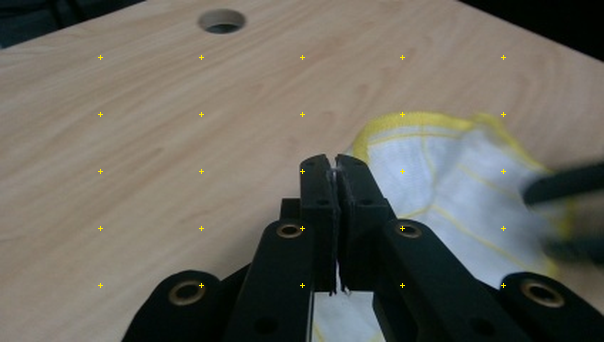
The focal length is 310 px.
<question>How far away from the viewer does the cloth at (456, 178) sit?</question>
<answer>roughly 8.4 inches</answer>
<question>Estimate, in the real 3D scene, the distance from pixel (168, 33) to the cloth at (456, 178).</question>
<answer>roughly 11.5 inches</answer>
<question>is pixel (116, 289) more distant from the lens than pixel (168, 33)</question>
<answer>no</answer>
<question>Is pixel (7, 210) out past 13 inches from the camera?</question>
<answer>no</answer>
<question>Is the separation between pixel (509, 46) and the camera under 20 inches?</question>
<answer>yes</answer>
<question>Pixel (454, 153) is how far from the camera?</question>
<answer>roughly 8.8 inches</answer>
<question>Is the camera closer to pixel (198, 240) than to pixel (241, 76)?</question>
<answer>yes</answer>
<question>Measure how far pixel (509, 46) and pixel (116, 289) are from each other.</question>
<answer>roughly 16.3 inches</answer>
